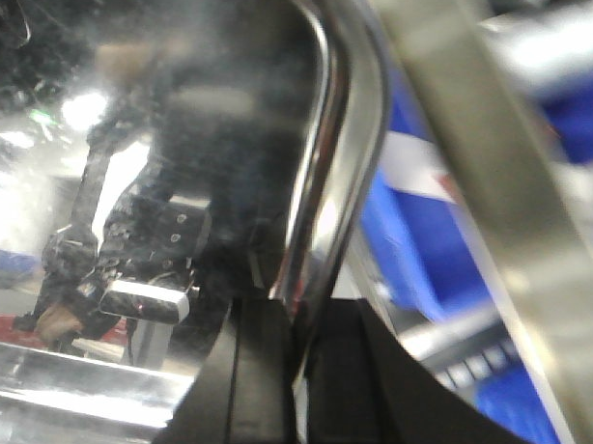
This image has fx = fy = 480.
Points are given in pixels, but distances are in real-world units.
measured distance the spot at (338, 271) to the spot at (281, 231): 0.032 metres.
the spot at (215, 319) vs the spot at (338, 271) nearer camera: The spot at (338, 271).
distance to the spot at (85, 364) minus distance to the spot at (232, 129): 0.033 metres.
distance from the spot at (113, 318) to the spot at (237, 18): 0.099 metres.
